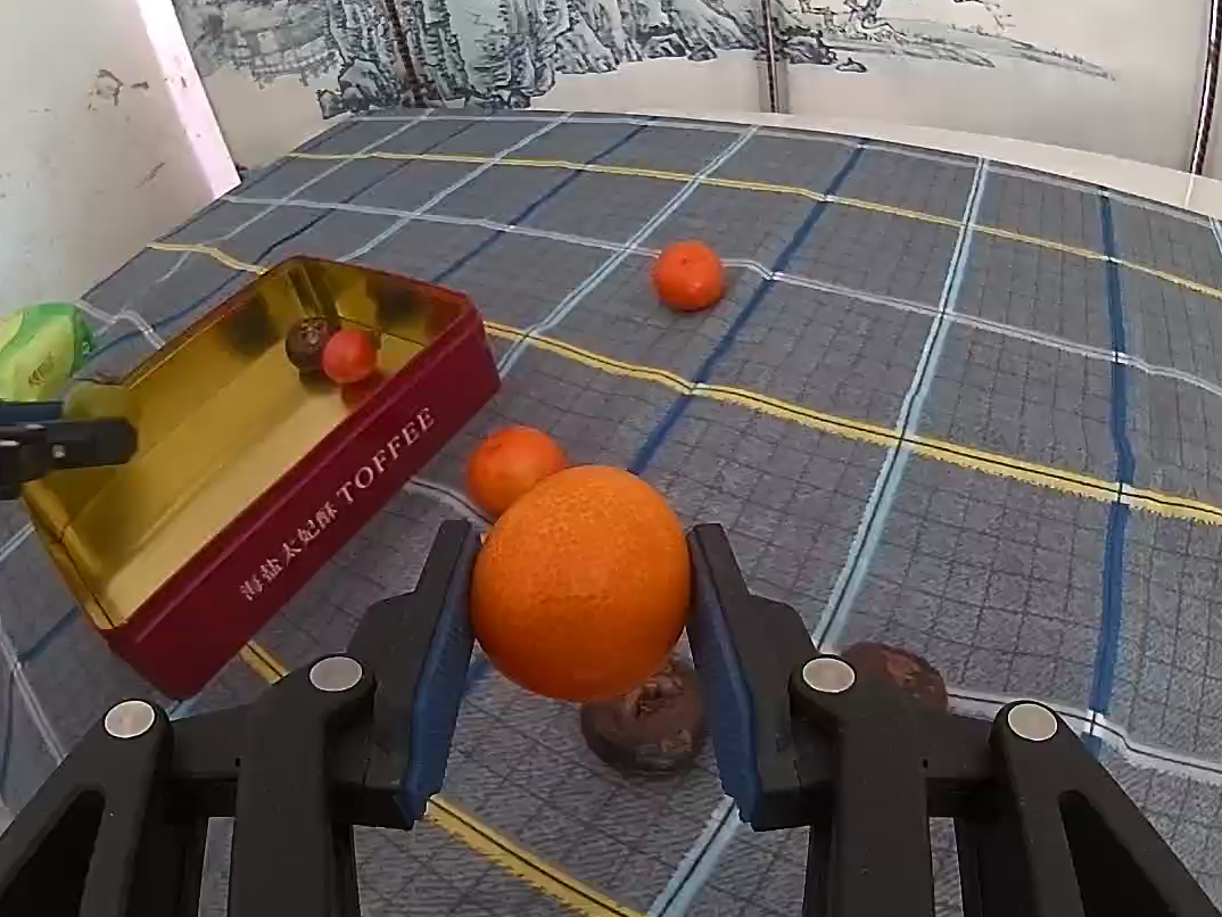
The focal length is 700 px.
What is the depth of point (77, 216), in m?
0.998
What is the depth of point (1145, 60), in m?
0.473
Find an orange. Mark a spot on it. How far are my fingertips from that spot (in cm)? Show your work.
Where the fingertips would meet: pixel (582, 550), depth ≈ 12.9 cm
Orange: pixel (579, 580), depth ≈ 9.9 cm
Forward = object depth − fingertip depth = 9.9 − 12.9 = -3.0 cm
Right of the fingertips ≈ -0.1 cm
Down from the fingertips ≈ -0.4 cm
Distance = √(forward² + right² + down²) = √((-3.0)² + (-0.1)² + (-0.4)²) = 3.0 cm
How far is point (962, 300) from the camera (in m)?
0.351
